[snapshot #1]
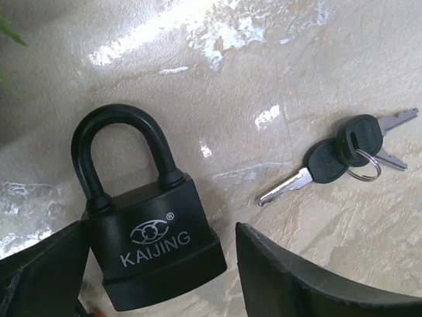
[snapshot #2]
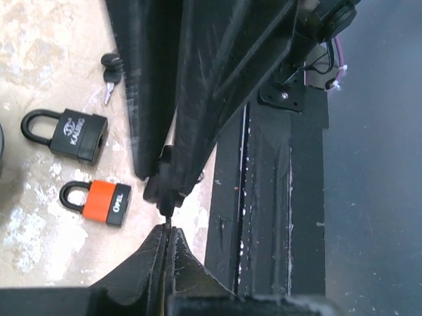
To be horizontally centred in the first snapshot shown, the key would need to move left.
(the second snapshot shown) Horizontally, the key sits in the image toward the left.
